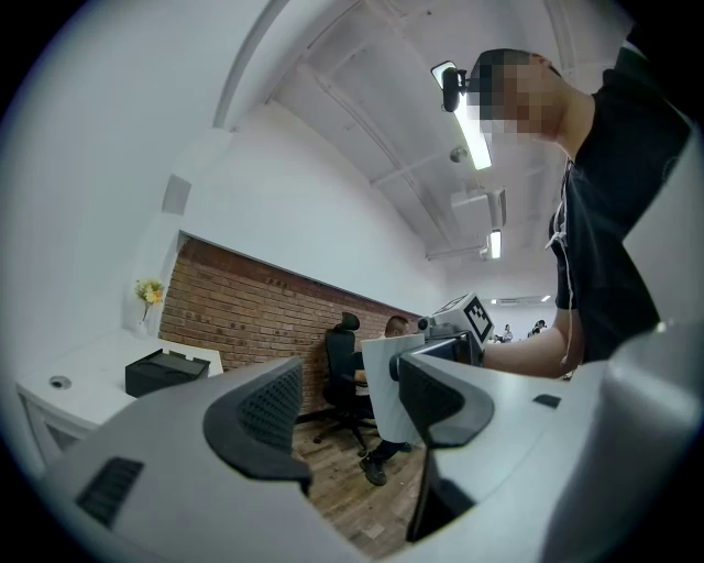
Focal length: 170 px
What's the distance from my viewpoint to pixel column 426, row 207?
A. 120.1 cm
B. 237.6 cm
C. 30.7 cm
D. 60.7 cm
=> B. 237.6 cm
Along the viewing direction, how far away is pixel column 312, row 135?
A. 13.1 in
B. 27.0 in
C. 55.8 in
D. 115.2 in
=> C. 55.8 in
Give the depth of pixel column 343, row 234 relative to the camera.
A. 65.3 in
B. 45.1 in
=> A. 65.3 in
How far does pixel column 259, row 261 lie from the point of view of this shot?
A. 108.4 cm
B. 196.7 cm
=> A. 108.4 cm
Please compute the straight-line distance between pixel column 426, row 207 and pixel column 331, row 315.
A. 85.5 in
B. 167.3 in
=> A. 85.5 in
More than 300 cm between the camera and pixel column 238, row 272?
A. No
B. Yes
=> A. No
